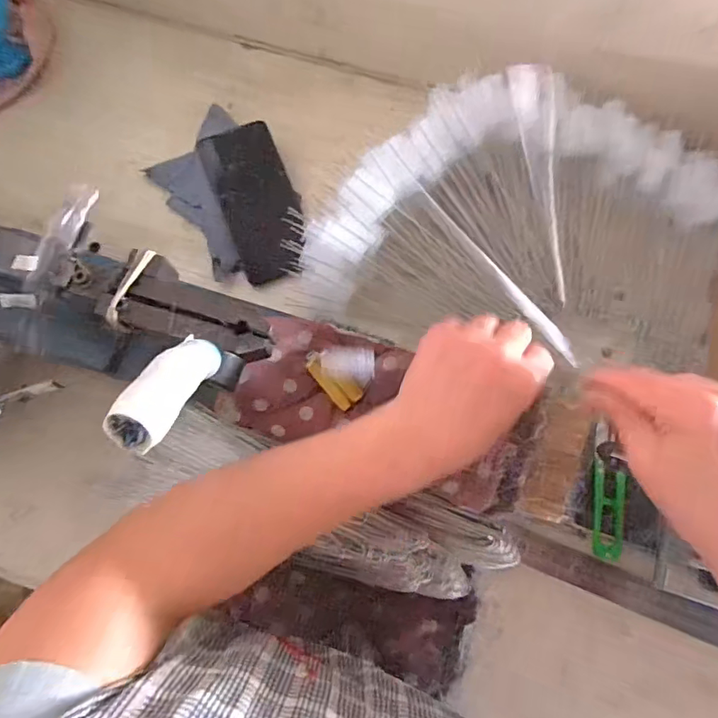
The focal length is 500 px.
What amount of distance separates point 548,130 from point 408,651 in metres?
0.469

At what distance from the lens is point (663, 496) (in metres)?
0.279

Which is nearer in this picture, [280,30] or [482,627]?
[482,627]

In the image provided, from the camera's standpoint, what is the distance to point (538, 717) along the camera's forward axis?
39.2 cm

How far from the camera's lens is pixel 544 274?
48.8 cm

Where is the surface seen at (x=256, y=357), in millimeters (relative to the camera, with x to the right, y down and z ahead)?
(-68, -1, 330)

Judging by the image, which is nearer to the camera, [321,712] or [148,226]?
[321,712]

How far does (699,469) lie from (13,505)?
54.2 centimetres

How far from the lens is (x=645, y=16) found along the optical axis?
16.96 inches

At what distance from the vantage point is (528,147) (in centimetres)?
46.4

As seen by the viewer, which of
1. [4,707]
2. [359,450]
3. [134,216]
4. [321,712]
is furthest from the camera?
[134,216]

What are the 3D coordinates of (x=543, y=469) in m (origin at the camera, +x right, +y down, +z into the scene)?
(0.149, 0.089, 0.405)

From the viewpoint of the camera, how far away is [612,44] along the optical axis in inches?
17.99

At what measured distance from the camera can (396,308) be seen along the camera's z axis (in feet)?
1.547

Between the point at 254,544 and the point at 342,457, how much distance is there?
0.071 m

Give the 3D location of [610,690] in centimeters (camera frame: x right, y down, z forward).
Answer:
(20.0, 26.3, 39.8)

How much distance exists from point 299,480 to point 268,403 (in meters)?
0.128

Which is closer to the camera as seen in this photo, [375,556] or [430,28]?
[375,556]

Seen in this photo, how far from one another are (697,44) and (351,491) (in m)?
0.473

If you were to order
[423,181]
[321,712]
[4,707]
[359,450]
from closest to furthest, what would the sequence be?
1. [4,707]
2. [321,712]
3. [359,450]
4. [423,181]

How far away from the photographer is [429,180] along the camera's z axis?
0.455m

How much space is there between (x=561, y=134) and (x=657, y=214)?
0.392ft

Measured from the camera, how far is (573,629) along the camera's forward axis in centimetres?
41.1
